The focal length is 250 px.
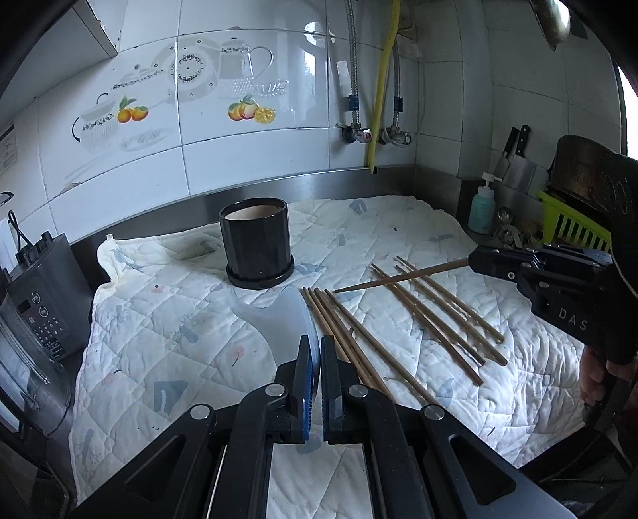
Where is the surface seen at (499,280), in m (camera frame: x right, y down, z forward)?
(0.335, 0.006, 0.368)

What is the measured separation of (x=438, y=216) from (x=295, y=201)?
0.360 metres

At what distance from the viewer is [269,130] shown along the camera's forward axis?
0.450 metres

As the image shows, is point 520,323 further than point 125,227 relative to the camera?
No

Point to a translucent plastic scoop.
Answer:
(287, 319)

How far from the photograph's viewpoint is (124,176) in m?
0.335

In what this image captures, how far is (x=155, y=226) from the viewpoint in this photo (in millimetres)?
399

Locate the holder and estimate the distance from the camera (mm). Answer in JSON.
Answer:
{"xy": [256, 248], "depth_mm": 338}

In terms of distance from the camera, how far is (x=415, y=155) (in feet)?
2.236

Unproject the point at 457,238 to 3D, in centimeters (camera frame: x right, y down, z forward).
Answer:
(32.0, -9.0, 49.9)

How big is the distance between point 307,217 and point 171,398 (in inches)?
17.69

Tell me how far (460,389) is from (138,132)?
638mm

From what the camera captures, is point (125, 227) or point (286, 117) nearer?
point (125, 227)

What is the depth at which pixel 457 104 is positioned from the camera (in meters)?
0.474

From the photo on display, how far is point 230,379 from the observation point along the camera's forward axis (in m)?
0.234

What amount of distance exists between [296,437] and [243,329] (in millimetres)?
245

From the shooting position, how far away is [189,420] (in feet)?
0.197

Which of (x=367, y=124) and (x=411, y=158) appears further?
(x=411, y=158)

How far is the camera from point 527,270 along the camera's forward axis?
11.9 centimetres
